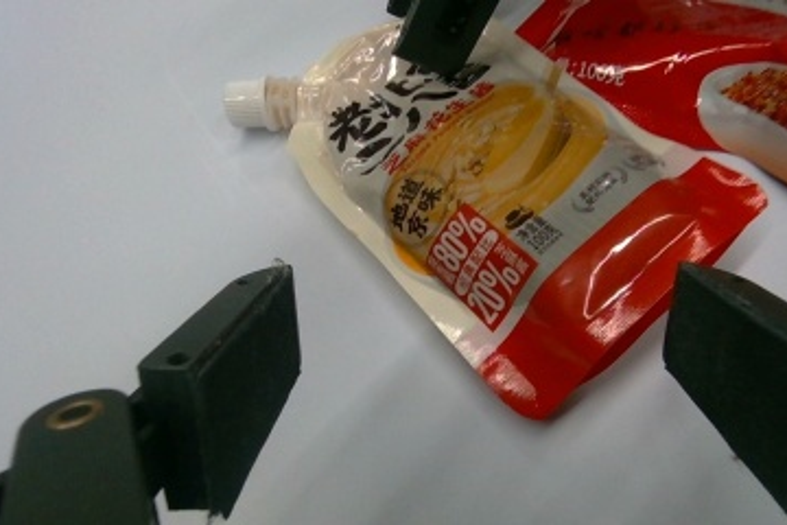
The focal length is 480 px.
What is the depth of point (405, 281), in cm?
14.3
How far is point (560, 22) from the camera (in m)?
0.18
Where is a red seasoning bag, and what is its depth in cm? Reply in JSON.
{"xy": [530, 213], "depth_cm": 12.5}
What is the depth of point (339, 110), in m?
0.18
